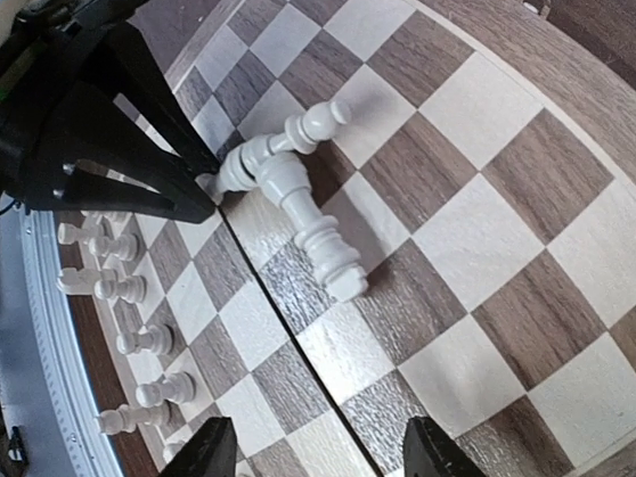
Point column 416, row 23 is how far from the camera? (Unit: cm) I'd estimate 12.4 centimeters.
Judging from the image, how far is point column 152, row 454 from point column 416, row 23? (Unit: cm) 26.1 centimeters
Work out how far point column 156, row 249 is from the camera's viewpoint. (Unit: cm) Somewhere near 19.7 centimeters.
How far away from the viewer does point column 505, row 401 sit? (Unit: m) About 0.099 meters.
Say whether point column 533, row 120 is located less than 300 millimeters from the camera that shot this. Yes
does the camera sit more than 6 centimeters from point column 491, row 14 Yes
